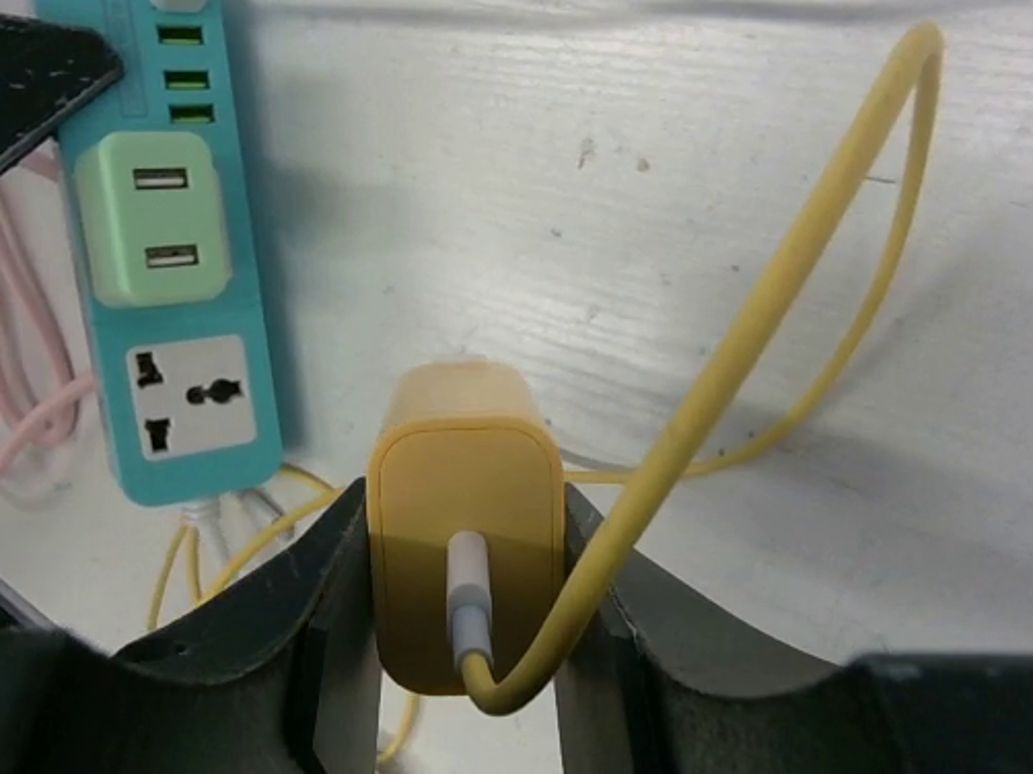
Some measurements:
(1) If the box drawn around the green USB adapter is expanded until it covers the yellow plug too, which vertical edge of the box stays where it was, the right or left one?
Solution: left
(2) In the camera's view, which way would the green USB adapter need to slide to line up with the yellow plug: right or left?
Solution: right
(3) If pixel rows were numbered from the bottom of the photo upward, which of the green USB adapter or the yellow plug would sit on a lower-numbered row?
Solution: the yellow plug
(4) If this photo were placed immediately to the right of another photo, would the teal power strip be closer to the join than to this photo's outer edge?
Solution: yes
(5) Sorting the yellow plug and the green USB adapter by pixel row counted from the top, smallest first, which ends up first in the list: the yellow plug or the green USB adapter?
Solution: the green USB adapter
